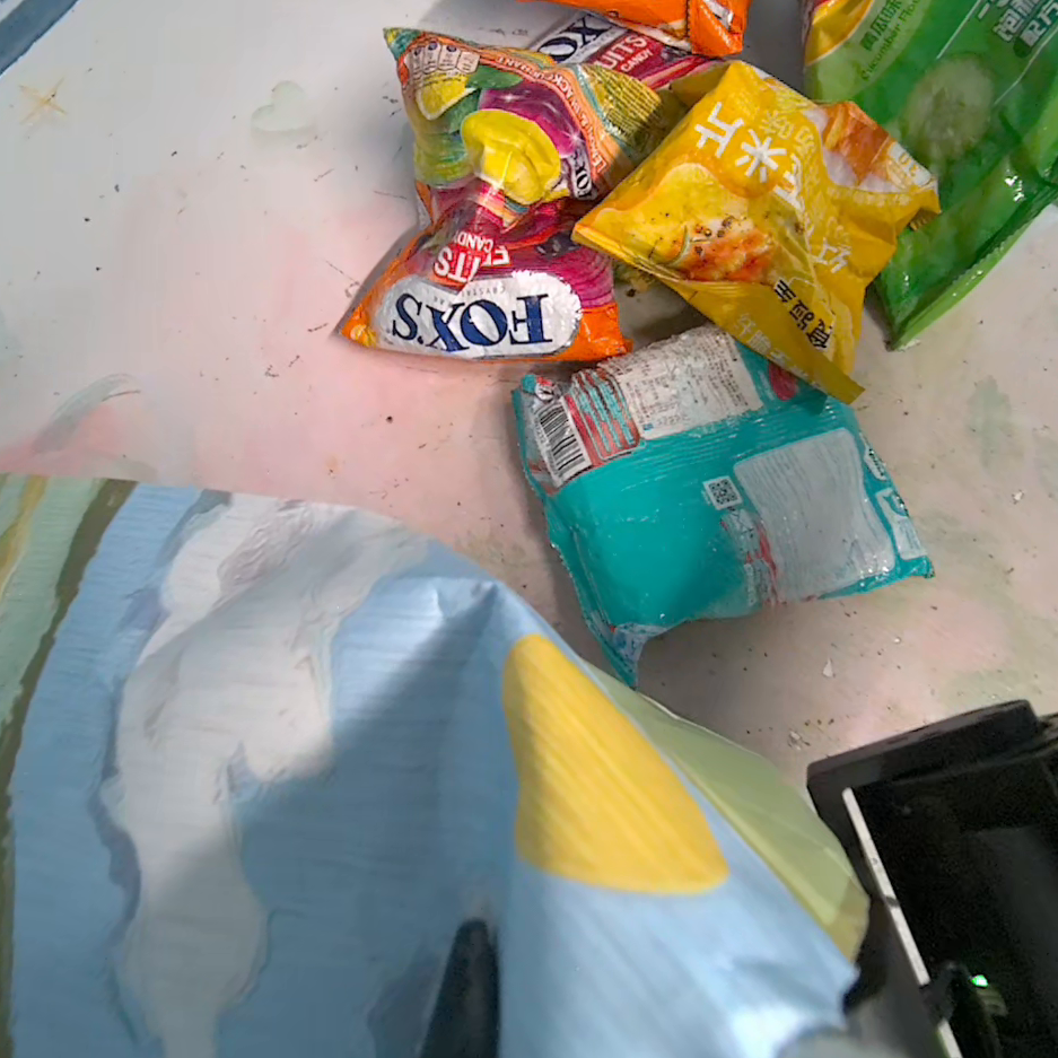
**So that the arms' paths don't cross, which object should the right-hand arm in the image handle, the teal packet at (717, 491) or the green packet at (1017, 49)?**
the green packet

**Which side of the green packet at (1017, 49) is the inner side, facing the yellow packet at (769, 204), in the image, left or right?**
left

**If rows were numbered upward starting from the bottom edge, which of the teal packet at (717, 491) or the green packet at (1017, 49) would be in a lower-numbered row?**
the teal packet

